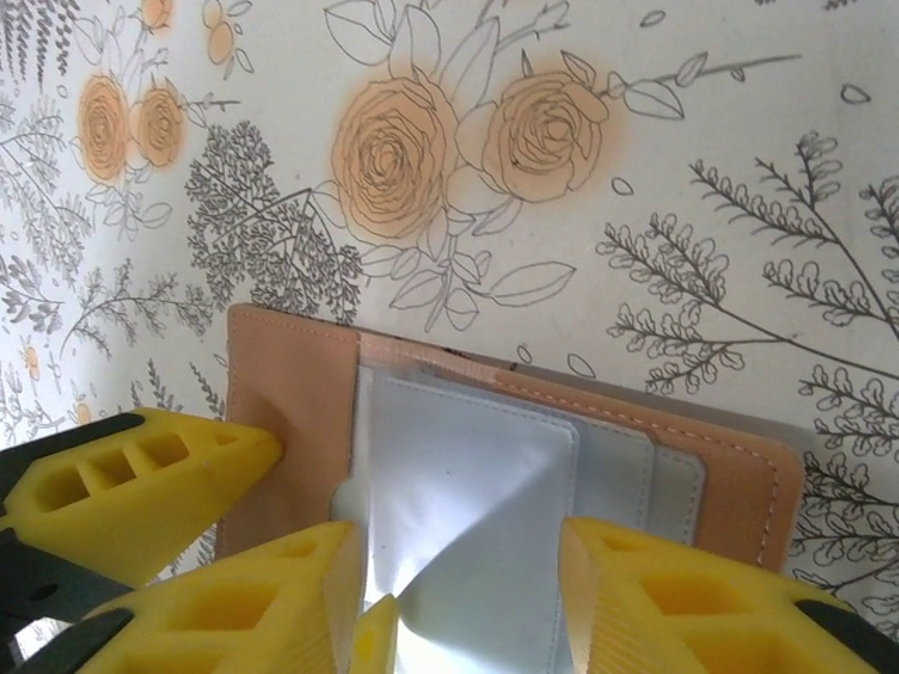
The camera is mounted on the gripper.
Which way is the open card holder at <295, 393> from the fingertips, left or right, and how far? I'd say 4.8 cm left.
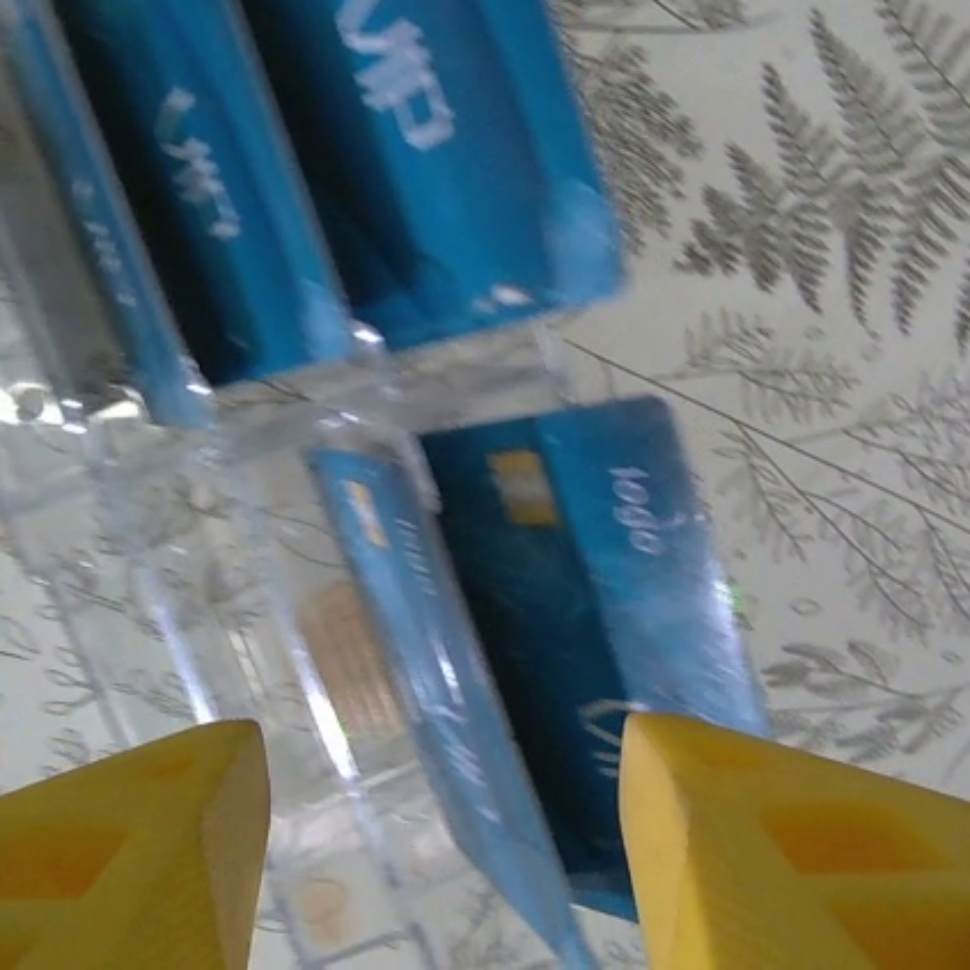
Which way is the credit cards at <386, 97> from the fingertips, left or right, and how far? I'd say 0.7 cm left.
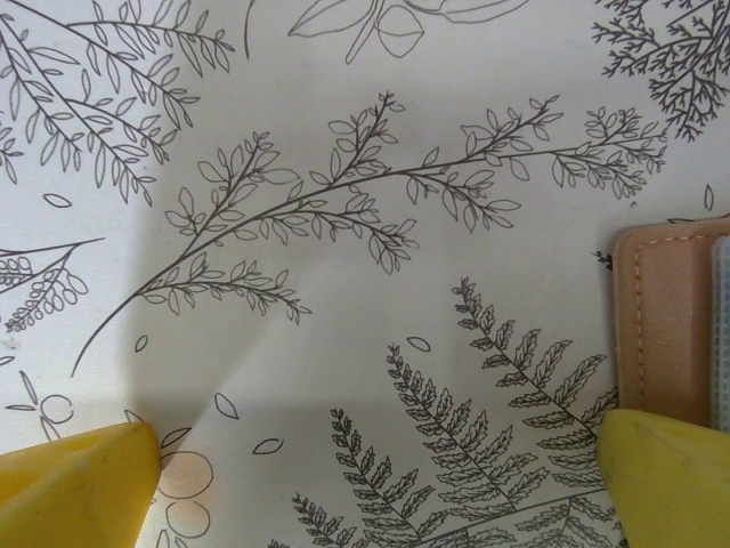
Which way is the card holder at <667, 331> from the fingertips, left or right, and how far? I'd say 5.7 cm right.
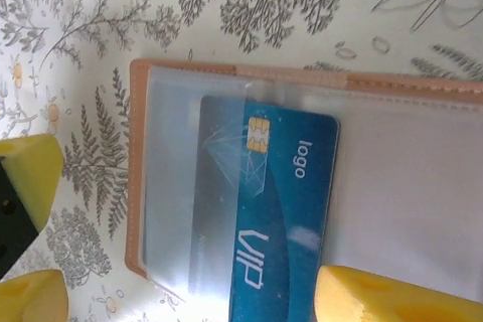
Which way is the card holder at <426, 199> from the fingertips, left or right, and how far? I'd say 6.5 cm right.
